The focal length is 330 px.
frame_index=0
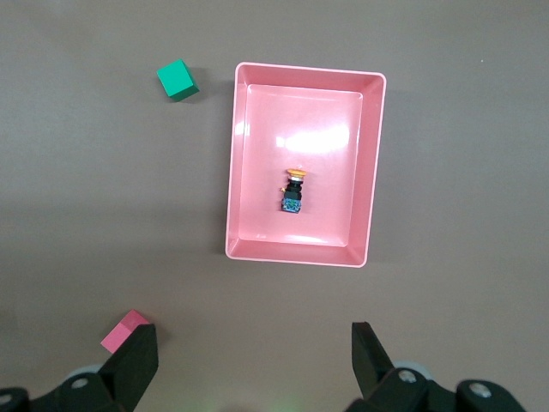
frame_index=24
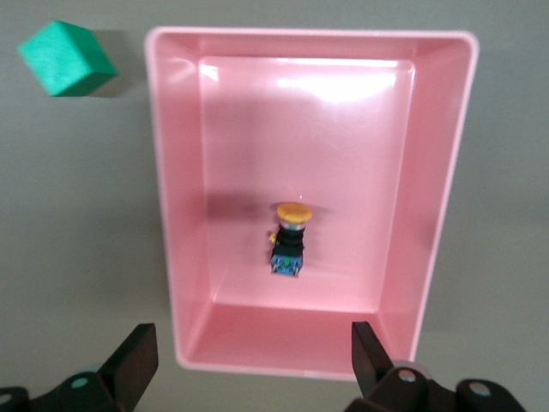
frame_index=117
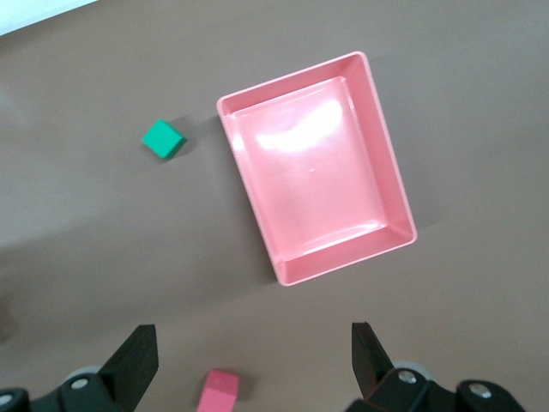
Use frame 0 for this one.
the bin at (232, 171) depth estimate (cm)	56.7
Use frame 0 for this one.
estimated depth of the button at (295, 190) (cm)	62.0
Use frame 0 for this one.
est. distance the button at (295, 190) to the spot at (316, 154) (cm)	8.3
